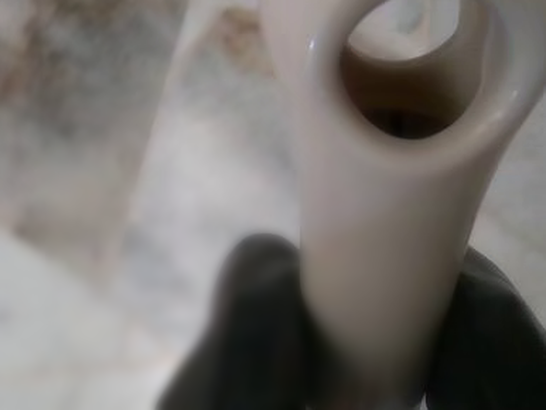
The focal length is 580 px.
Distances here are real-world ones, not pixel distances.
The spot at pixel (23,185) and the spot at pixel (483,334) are 77cm apart.
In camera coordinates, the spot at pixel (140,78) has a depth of 74cm.
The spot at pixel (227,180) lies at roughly 70cm from the camera.
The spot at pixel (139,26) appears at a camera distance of 75cm.
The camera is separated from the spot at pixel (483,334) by 7cm.
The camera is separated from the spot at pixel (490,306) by 7cm.
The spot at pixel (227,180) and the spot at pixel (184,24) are 20cm apart.
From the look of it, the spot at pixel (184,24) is 74cm from the camera.
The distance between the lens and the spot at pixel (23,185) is 76cm.
